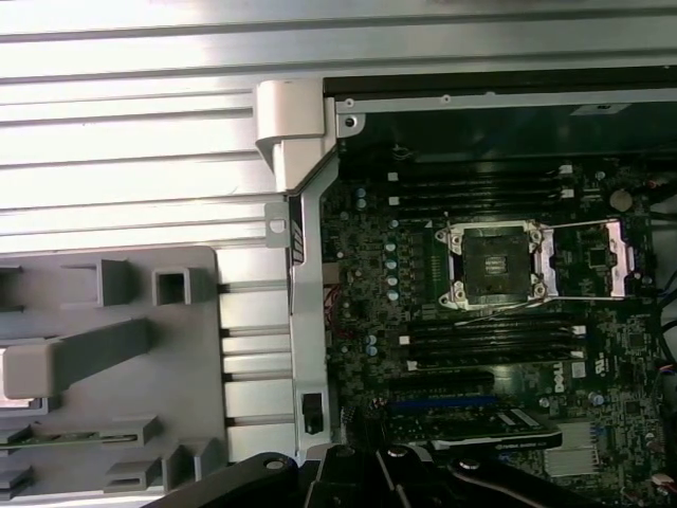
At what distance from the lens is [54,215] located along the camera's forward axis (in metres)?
0.38

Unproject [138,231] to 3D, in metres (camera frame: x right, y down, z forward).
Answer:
(-0.180, -0.026, 0.376)

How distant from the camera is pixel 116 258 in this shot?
372 mm

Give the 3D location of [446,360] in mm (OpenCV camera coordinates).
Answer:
(93, 85, 355)

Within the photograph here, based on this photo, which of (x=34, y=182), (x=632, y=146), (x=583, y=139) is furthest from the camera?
(x=34, y=182)

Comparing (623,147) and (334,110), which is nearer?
(334,110)

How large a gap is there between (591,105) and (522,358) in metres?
0.21

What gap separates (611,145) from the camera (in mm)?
331

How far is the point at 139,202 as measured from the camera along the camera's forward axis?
14.86 inches

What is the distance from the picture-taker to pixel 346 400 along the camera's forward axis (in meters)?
0.35

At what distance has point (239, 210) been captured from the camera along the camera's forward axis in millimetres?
379

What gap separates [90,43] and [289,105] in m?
0.29

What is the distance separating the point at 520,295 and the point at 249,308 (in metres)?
0.24

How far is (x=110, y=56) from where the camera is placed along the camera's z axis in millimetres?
380

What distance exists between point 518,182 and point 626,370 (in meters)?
0.19

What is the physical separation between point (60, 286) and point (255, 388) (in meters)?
0.20

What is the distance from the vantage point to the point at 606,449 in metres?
0.36

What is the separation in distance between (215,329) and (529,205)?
29.5 centimetres

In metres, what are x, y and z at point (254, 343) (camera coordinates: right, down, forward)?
(-0.074, 0.075, 0.375)

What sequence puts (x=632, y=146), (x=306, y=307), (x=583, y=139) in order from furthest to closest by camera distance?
(x=632, y=146) → (x=583, y=139) → (x=306, y=307)

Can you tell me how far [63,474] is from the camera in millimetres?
362

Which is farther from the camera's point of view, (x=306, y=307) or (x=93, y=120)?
(x=93, y=120)

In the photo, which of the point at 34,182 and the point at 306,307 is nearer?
the point at 306,307
